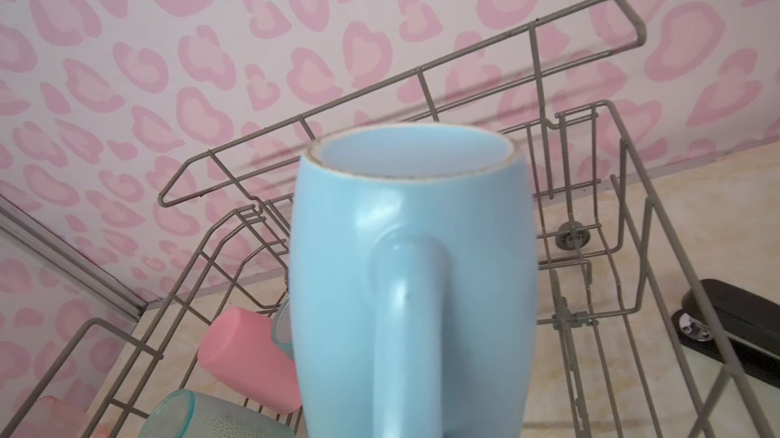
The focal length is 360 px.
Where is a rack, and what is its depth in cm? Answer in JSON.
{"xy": [582, 270], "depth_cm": 39.7}
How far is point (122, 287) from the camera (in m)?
0.714
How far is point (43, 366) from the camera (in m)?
0.606
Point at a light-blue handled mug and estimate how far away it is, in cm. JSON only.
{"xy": [413, 259], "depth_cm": 7.1}
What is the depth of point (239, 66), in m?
0.424
